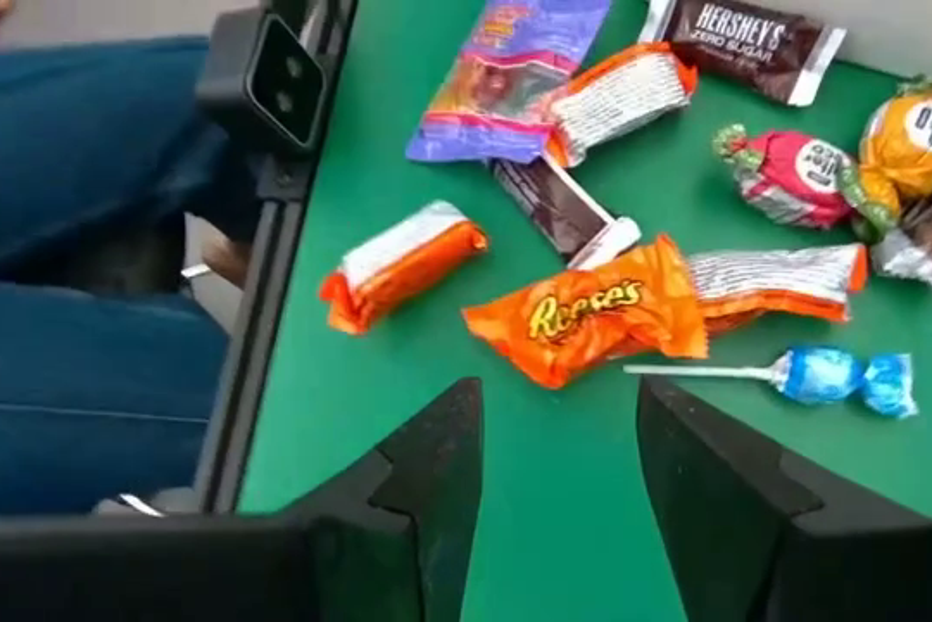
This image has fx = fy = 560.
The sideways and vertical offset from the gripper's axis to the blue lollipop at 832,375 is 9.8 cm to the right and 2.9 cm down.
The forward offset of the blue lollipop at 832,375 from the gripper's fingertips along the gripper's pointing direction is 7.1 cm.
